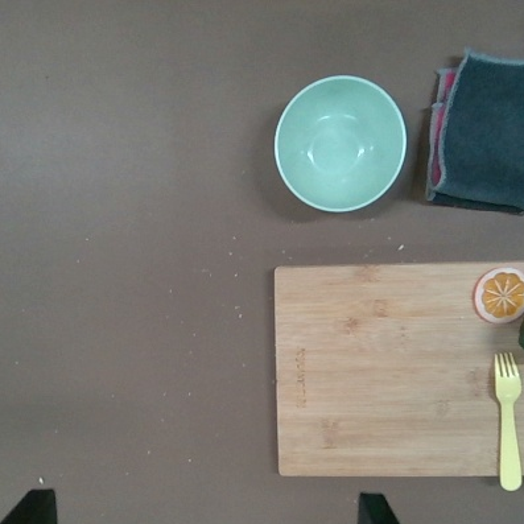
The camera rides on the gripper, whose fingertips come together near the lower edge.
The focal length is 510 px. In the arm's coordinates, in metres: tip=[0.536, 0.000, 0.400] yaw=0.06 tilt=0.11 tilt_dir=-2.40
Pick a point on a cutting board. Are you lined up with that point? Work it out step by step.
Cutting board: pixel (384, 349)
Going straight down, the gripper lands at: (263, 305)
Offset right in the picture: about 0.130 m
Offset up in the picture: about -0.044 m
Picture right, in the arm's axes = (cos(yaw), sin(yaw)) = (cos(0.06), sin(0.06)) = (0.998, 0.060)
Picture up, in the arm's axes = (-sin(yaw), cos(yaw)) = (-0.060, 0.998)
Move = offset right * picture right + offset up * picture up = 0.130 * (0.998, 0.060) + (-0.044) * (-0.060, 0.998) = (0.132, -0.036) m
Target = tip + move = (0.536, 0.000) + (0.132, -0.036) = (0.668, -0.036) m
Length of the move = sqrt(0.132^2 + (-0.036)^2) = 0.137 m
Lined up (within 0.02 m)? 0.137 >= 0.02, so no
